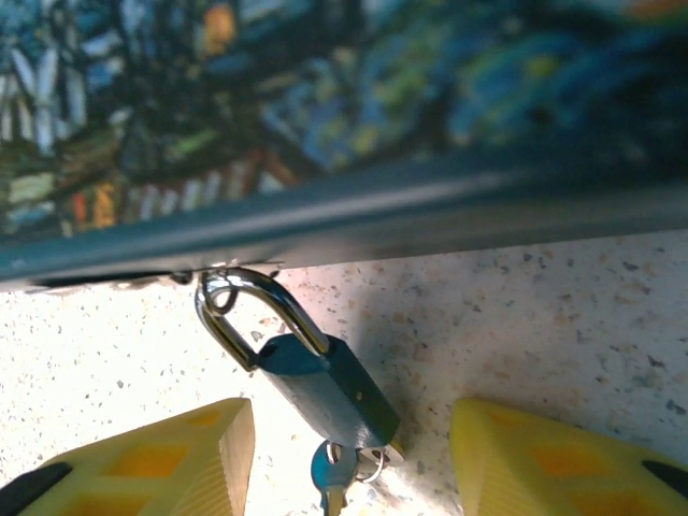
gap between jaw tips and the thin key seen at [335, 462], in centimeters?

1.6 cm

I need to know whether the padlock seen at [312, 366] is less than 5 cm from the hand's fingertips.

yes

